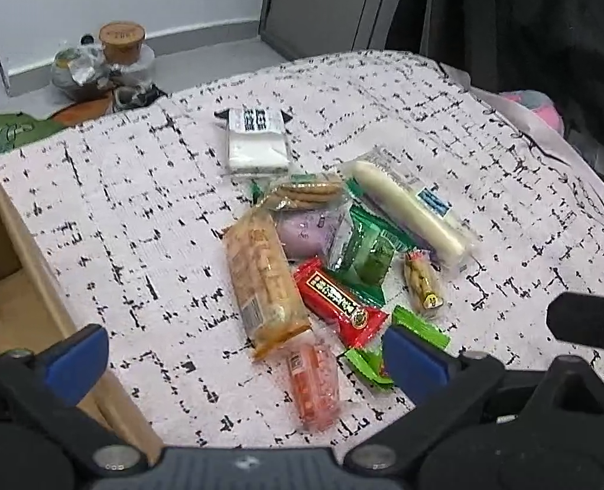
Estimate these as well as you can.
the white pack at pixel <256, 136> vs the red snack bar at pixel <339, 300>, which is further away
Tell me briefly. I think the white pack.
the dark green packet at pixel <363, 253> vs the cardboard box at pixel <14, 232>, which is further away
Tell me briefly. I think the dark green packet.
the long cracker pack at pixel <263, 284> vs the bed at pixel <144, 206>, which is further away
Tell me briefly. I think the bed.
the blue label at pixel <434, 202> vs point <249, 371>, which is further away
Tell me briefly. I think the blue label at pixel <434, 202>.
point <97, 363> vs point <311, 136>, which is further away
Tell me briefly. I think point <311, 136>.
point <175, 344> vs point <561, 231>, which is further away
Tell me briefly. I think point <561, 231>.
what depth is point <45, 392> at
Tell me briefly. Roughly 2.8 inches from the viewpoint.
At what distance from the camera does point <481, 250> appear? Tell me briefly. I'd say 14.4 inches.
